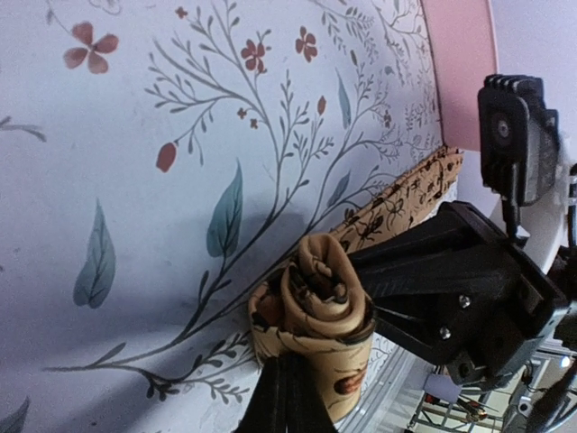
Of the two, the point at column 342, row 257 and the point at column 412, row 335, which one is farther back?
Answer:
point at column 412, row 335
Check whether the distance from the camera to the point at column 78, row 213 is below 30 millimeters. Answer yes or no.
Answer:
No
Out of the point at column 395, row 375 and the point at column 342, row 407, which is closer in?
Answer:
point at column 342, row 407
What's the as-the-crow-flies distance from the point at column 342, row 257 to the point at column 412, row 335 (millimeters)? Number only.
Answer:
67
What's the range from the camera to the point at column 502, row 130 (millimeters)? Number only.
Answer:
104
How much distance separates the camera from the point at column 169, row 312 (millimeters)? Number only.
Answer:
85
